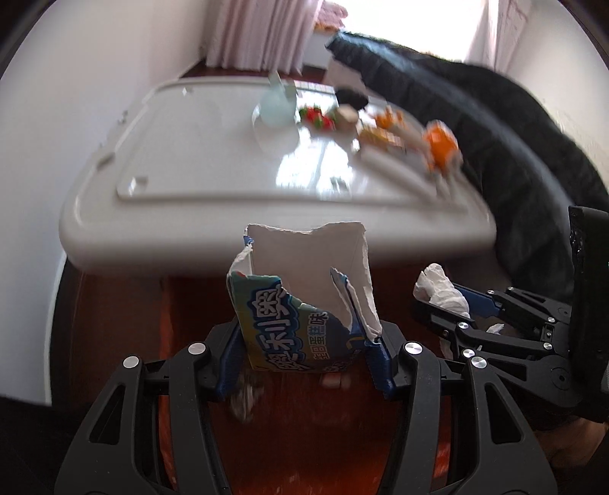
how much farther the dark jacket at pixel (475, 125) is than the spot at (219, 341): 26.8 cm
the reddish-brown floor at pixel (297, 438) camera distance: 32.4 cm
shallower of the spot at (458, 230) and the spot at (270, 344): The spot at (270, 344)
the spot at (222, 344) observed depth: 7.9 cm
